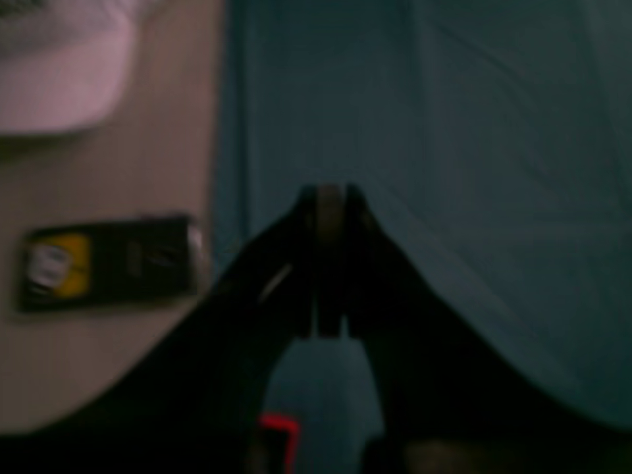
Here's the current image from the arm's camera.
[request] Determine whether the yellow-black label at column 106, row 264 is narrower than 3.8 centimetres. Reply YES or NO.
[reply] NO.
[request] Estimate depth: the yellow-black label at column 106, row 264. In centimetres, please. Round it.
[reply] 27 centimetres.
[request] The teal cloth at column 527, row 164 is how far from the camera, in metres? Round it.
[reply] 0.27 metres.
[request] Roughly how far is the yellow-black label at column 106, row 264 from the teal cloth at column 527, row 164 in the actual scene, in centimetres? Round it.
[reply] 33 centimetres.
